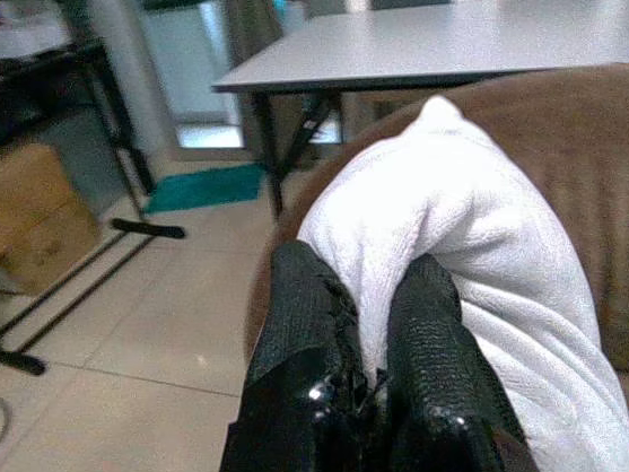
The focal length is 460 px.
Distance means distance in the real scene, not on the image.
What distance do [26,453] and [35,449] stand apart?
2.0cm

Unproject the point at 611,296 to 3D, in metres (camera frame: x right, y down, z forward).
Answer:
(0.350, 0.071, 0.535)

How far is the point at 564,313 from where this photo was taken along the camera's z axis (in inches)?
4.49

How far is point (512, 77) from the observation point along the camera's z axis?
0.593 m

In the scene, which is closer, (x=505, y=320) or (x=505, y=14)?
(x=505, y=320)

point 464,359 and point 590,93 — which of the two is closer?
point 464,359

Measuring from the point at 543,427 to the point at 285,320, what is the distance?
6.4 centimetres

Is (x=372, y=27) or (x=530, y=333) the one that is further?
(x=372, y=27)

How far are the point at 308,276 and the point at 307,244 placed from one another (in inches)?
0.60

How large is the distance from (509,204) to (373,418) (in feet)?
0.206

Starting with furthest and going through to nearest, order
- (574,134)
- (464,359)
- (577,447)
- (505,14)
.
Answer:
1. (505,14)
2. (574,134)
3. (577,447)
4. (464,359)

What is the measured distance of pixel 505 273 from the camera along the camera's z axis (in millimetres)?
104

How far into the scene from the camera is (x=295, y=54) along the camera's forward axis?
0.910m

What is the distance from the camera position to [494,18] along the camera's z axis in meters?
0.907

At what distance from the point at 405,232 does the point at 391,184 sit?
13mm

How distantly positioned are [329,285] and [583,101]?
1.912 ft

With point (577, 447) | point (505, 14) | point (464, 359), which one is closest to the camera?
point (464, 359)

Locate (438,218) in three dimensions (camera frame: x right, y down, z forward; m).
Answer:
(0.025, -0.004, 0.092)

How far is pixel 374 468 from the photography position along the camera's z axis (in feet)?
0.209

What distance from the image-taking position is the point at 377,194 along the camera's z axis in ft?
0.295

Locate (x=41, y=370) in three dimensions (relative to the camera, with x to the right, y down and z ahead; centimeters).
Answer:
(-71.2, 35.1, 121.0)

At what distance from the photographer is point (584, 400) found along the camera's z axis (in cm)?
10.4

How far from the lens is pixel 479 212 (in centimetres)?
9.8
